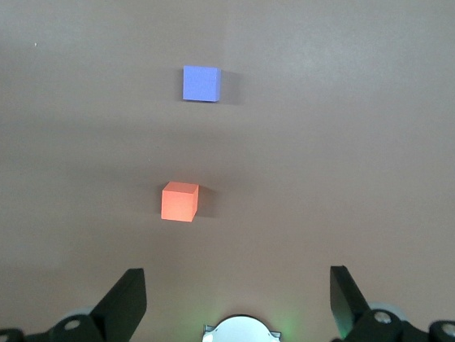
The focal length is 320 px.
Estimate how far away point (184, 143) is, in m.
0.654
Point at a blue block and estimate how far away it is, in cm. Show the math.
Position in the image: (201, 85)
Edges: (184, 83), (220, 84)
Apparent size = √((220 − 184)² + (84 − 83)²) = 36 px
True size ≈ 6.6 cm
Depth = focal length × true size ÷ apparent size = 320 × 6.6 ÷ 36 = 58.7 cm
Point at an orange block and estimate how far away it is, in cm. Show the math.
Position in the image: (179, 196)
Edges: (178, 220), (181, 182)
Apparent size = √((181 − 178)² + (220 − 182)²) = 38 px
True size ≈ 7.7 cm
Depth = focal length × true size ÷ apparent size = 320 × 7.7 ÷ 38 = 64.8 cm
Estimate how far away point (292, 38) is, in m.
0.600
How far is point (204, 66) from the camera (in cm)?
61.6
